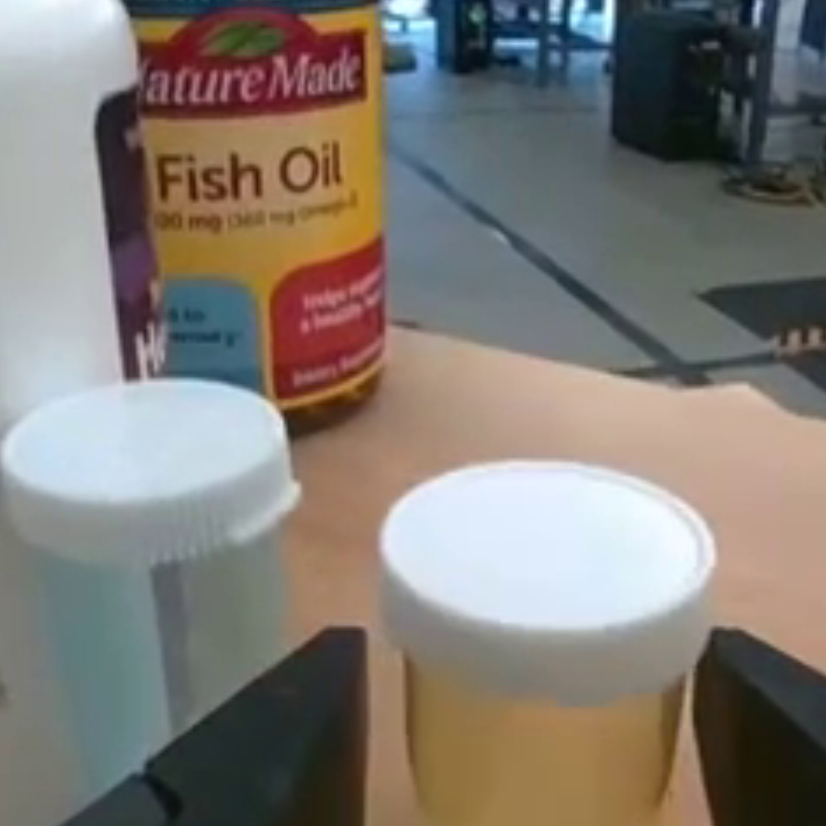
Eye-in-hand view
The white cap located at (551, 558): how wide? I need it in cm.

2.6 cm

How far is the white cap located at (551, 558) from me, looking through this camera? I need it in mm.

93 mm

